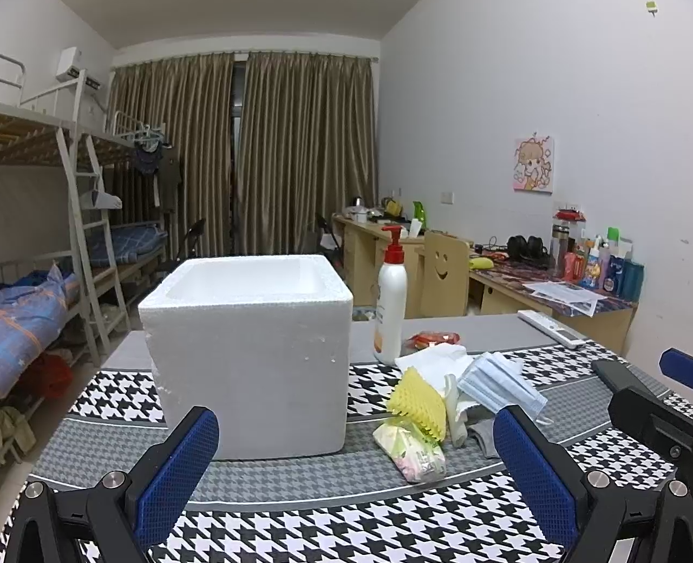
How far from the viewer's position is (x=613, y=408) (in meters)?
0.098

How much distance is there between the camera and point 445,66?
2221 mm

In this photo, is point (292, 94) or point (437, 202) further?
point (292, 94)

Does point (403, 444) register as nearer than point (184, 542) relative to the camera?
No

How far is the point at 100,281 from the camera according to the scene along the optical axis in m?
1.718

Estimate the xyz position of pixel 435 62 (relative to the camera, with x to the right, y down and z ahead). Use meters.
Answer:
(0.743, -1.914, 2.360)

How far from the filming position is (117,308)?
1.872 metres

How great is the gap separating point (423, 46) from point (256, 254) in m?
2.903

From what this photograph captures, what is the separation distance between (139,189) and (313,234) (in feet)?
7.166

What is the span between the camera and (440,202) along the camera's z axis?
252.0 centimetres

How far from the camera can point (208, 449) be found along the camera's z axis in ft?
0.303

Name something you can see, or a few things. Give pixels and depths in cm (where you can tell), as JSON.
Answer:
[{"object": "yellow foam net", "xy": [418, 402]}, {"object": "white pump bottle", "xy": [390, 302], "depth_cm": 45.5}, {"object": "white foam box", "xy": [249, 351], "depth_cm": 24.5}, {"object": "small plastic packet", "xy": [409, 453], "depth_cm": 27.0}, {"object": "houndstooth table cloth", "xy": [352, 556], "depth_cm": 18.3}]

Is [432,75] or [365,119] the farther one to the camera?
[365,119]

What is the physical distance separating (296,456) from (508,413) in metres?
0.254

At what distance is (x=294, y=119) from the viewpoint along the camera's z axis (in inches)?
139.95

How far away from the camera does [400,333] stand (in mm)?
467

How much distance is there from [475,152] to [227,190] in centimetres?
274.1

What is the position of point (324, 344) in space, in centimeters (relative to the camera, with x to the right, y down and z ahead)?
(-1.8, 4.9, 26.0)
